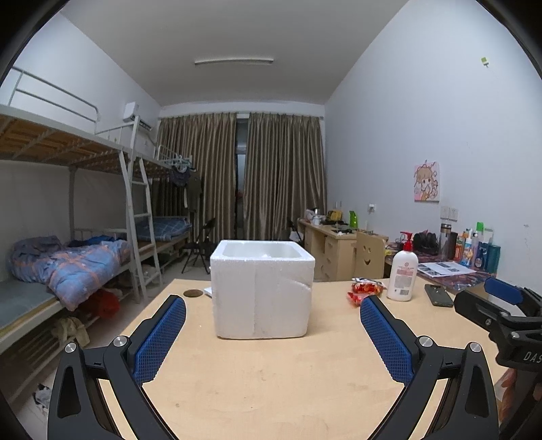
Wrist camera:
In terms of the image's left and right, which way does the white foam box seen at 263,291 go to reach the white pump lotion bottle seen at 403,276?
Right

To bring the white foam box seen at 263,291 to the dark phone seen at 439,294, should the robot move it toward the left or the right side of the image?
Right

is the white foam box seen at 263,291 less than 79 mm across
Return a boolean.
False

